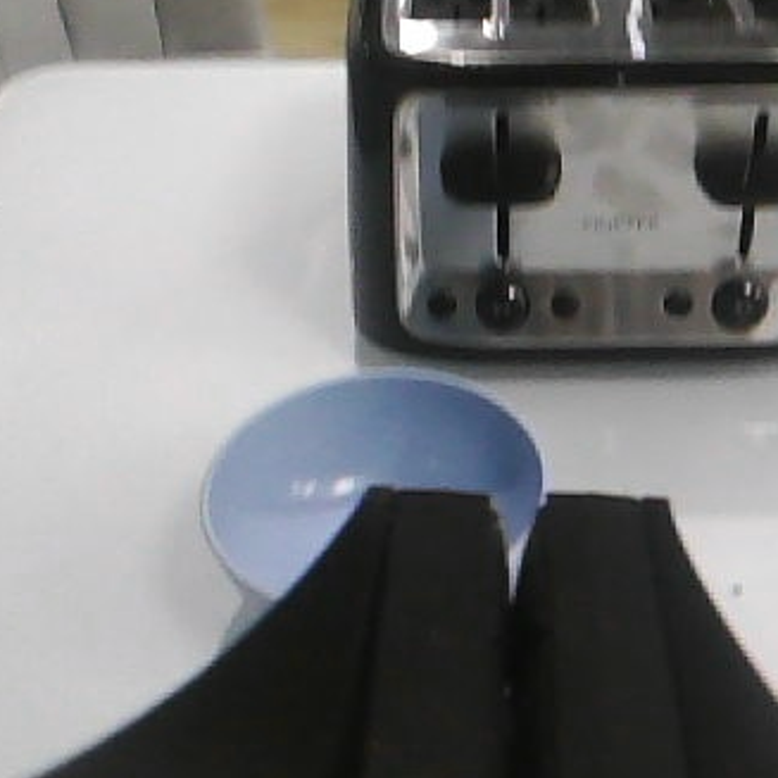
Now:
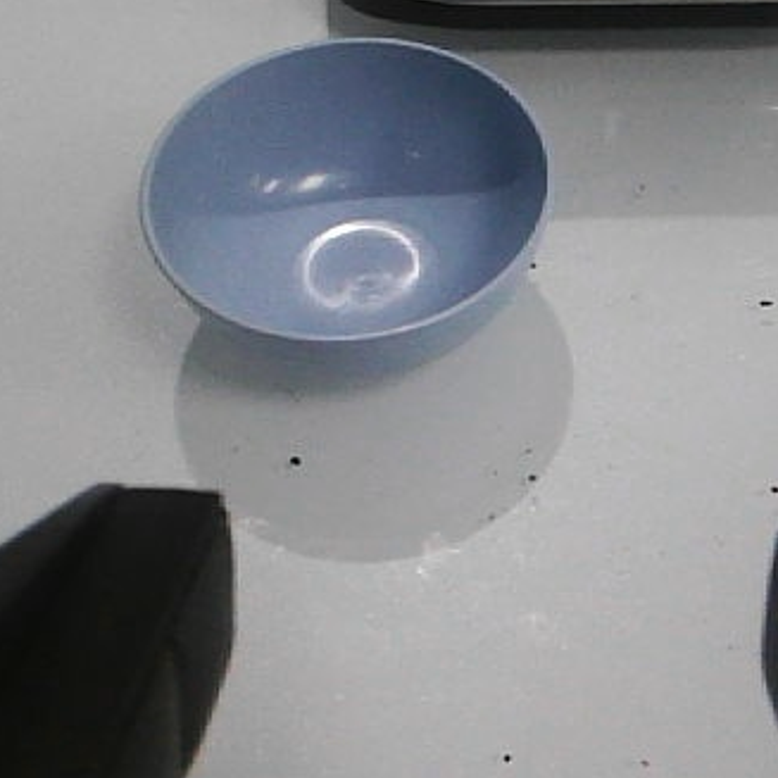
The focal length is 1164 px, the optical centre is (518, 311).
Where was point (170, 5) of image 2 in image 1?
[225, 349]
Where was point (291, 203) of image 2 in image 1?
[324, 503]
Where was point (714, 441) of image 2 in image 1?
hidden
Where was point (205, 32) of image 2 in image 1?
[255, 370]
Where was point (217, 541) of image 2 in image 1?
on the gripper
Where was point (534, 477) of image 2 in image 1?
hidden
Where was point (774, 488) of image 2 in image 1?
hidden
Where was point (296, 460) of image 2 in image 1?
hidden
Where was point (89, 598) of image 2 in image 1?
on the gripper
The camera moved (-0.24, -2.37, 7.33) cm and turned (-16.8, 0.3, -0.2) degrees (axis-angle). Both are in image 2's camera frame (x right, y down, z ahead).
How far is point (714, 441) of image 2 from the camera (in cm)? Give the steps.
Same point in image 1: hidden, so can't triangulate
Depth by eye ≈ 38.9 cm
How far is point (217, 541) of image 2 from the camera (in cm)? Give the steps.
Same point in image 1: it moves with the camera, so can't triangulate
Depth by eye ≈ 10.6 cm
